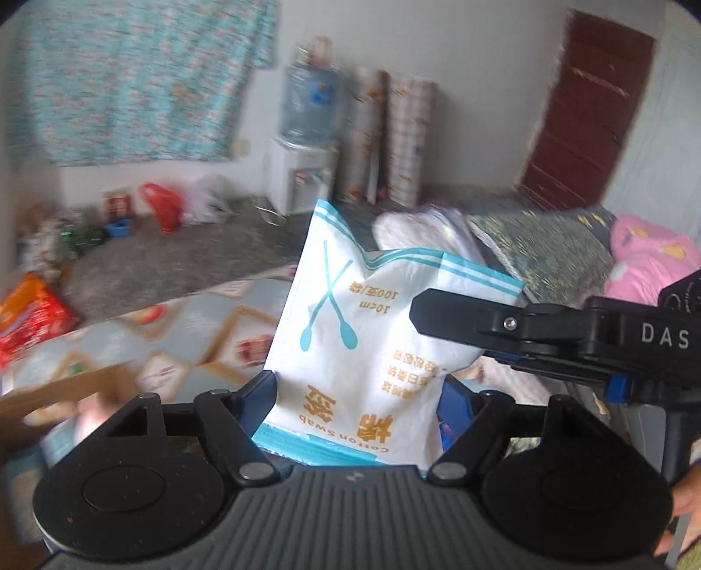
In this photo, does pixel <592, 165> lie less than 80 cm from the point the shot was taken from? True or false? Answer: false
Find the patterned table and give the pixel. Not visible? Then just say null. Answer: <154, 350>
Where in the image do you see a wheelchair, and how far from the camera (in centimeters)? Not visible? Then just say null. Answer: null
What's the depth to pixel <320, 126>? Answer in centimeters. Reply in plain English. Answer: Roughly 138.5 cm from the viewpoint.
